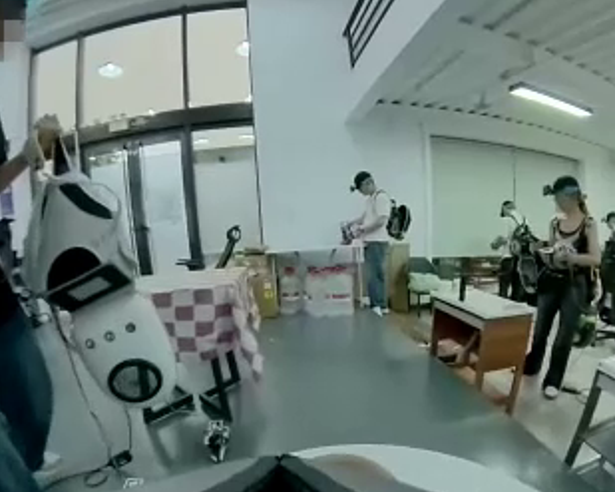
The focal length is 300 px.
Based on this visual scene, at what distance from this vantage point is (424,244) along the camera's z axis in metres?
4.156

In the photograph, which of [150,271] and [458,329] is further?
[150,271]

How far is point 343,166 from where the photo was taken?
3.911 metres

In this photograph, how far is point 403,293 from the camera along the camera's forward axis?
3.982 metres

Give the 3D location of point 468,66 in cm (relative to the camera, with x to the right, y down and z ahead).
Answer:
(161.4, -185.4, 276.7)

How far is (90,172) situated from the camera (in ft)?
11.900

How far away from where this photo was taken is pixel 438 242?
13.959 ft

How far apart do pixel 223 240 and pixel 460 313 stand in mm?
3057

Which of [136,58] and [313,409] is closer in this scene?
[313,409]

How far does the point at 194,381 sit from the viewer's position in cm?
177.1

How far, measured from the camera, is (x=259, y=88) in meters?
3.709

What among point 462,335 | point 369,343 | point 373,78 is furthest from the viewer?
point 373,78

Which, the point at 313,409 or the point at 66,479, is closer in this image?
the point at 66,479

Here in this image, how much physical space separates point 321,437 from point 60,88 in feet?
17.358

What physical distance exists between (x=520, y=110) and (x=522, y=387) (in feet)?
12.158

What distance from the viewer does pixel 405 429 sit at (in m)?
1.289

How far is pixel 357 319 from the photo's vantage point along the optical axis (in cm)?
306.8

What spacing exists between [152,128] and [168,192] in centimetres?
88.3

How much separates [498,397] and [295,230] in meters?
2.879

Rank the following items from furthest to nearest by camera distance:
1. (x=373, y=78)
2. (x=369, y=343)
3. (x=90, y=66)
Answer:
(x=90, y=66)
(x=373, y=78)
(x=369, y=343)

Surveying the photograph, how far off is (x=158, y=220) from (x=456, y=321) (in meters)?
3.693

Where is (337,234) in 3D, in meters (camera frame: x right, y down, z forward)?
(0.387, -0.158, 3.938)

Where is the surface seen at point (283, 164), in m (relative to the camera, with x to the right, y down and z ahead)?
(-0.291, -1.035, 3.817)
